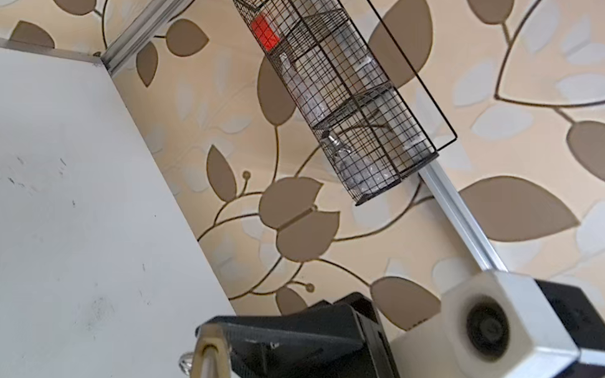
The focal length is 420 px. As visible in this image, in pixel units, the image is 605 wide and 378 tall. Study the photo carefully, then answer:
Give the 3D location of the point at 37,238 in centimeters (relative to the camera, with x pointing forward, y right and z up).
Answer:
(46.7, -33.3, -5.9)

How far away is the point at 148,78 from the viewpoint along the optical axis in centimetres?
83.6

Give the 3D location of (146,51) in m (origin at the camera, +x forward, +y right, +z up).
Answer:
(0.830, -0.335, 0.275)

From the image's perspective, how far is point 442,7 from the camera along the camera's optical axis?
0.692m

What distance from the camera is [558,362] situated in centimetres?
16.1

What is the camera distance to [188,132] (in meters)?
0.829

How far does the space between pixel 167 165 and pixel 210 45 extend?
251 millimetres

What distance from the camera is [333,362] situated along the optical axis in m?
0.201

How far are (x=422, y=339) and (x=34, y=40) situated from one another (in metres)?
0.745

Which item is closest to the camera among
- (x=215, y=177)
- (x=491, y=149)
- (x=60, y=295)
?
(x=60, y=295)

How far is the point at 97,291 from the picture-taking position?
51.4 centimetres

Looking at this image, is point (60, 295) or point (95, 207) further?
point (95, 207)

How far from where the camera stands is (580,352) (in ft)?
0.529

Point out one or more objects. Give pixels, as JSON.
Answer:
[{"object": "padlock", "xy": [209, 360]}]

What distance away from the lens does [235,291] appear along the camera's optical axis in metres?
0.846

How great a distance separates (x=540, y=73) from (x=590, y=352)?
0.599 m

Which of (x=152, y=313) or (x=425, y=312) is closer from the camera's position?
(x=152, y=313)

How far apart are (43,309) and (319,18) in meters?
0.576
